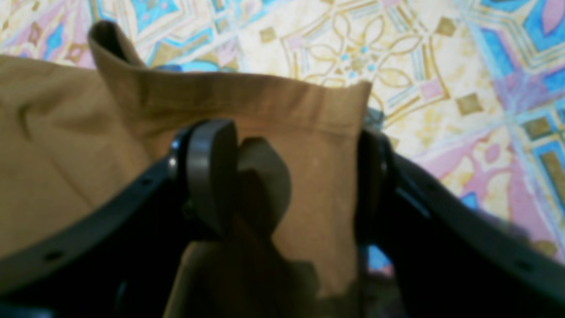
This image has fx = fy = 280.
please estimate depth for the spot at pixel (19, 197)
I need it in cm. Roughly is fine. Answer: 15
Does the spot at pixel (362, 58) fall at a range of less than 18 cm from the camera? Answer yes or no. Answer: yes
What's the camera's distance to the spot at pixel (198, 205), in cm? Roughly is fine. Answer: 9
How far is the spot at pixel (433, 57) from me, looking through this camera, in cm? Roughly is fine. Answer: 11
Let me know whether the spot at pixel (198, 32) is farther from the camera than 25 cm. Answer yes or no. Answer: no
